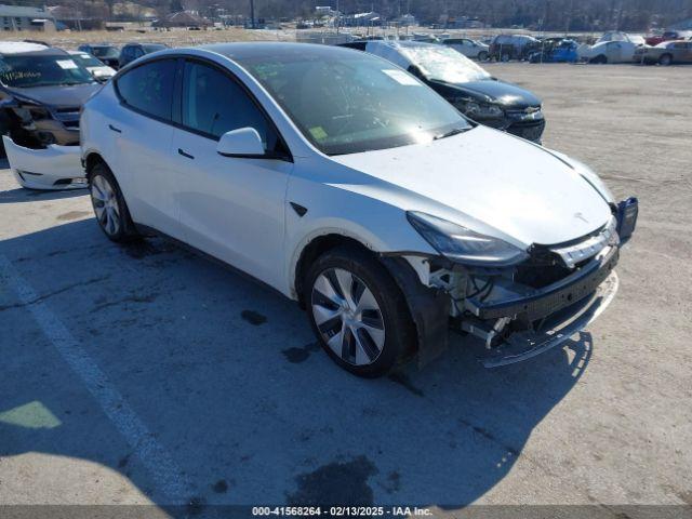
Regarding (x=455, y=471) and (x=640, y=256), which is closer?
(x=455, y=471)

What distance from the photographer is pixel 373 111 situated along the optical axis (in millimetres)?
3746

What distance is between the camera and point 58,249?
17.0 ft

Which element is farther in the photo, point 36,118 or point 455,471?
point 36,118

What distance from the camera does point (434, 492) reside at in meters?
2.47

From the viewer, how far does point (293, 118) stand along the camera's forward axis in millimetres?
3373

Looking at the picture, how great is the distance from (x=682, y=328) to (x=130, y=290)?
13.1 feet

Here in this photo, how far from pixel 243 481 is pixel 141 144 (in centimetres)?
290

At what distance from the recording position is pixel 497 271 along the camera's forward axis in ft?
8.46

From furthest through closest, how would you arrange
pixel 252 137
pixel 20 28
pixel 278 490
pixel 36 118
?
pixel 20 28
pixel 36 118
pixel 252 137
pixel 278 490

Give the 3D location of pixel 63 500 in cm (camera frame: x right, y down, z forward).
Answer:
(-125, 106, 245)

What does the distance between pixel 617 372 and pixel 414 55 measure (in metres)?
7.54

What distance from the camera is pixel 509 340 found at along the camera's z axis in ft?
10.1

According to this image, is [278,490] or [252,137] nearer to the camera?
[278,490]

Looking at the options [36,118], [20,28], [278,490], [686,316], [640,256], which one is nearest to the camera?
[278,490]

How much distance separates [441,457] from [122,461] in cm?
153

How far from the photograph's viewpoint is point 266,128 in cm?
342

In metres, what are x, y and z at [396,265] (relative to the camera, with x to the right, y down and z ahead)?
(0.26, 0.03, 2.82)

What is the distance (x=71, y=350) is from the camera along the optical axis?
3549 millimetres

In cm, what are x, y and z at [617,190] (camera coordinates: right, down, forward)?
(331, -84, 677)

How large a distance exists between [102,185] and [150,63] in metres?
1.27

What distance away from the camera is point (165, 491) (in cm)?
248

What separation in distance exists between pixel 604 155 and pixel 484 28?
7863 centimetres
